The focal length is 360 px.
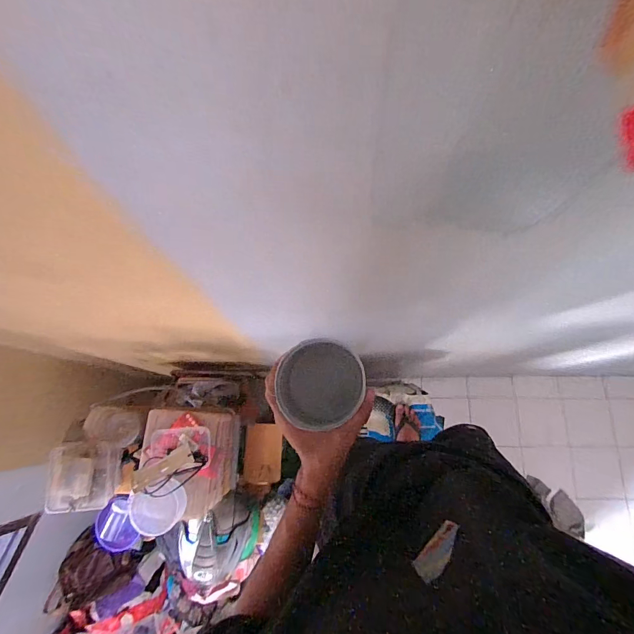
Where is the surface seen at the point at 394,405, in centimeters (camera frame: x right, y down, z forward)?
(31.0, 35.2, 144.0)

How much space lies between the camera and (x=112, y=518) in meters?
1.540

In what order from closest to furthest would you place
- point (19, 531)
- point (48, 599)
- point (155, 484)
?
1. point (155, 484)
2. point (19, 531)
3. point (48, 599)

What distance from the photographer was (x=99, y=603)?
1.817 m

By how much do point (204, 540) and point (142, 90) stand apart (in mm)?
1296

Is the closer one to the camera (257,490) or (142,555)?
(257,490)

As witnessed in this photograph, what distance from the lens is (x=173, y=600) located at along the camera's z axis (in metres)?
1.723

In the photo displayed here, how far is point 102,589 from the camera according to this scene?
72.40 inches

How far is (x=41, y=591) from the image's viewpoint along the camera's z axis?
1.667m

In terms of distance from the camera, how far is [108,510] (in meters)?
1.560

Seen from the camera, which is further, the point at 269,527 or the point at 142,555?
the point at 142,555

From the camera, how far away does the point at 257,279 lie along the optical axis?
1438mm

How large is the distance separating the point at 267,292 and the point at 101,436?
30.16 inches

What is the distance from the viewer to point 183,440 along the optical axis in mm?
1111

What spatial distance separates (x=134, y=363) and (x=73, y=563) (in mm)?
1041

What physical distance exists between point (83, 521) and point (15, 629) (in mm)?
433

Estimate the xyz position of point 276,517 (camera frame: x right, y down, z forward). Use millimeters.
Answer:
(-145, 722, 1307)

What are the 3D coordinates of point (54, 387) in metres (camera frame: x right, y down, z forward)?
(-1.071, 0.290, 1.482)

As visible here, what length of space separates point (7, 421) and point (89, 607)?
1176 millimetres

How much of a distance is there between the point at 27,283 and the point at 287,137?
1023mm

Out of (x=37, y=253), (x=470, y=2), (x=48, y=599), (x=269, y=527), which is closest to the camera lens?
(x=470, y=2)

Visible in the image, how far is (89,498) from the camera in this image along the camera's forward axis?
1174mm

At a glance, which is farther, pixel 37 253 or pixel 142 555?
pixel 142 555
